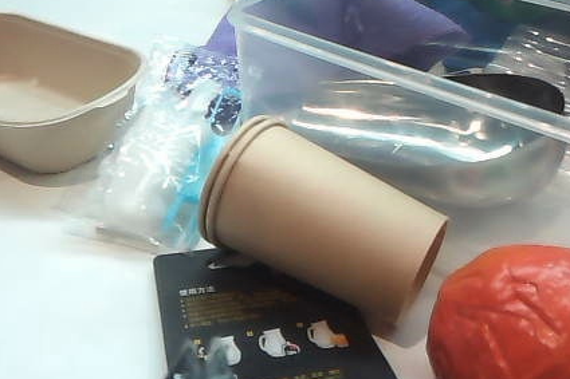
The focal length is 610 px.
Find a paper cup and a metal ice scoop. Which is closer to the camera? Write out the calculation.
Paper cup: at (319, 235), depth: about 26.1 cm
Metal ice scoop: at (415, 138), depth: about 28.9 cm
Comparison: 26.1 < 28.9
Closer to the camera: paper cup
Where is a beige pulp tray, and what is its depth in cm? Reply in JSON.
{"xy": [12, 86], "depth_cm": 46.0}
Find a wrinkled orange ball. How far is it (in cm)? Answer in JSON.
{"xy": [542, 343], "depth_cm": 19.5}
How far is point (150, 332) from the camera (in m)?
0.270
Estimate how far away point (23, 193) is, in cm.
35.4
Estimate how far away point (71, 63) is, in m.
0.440
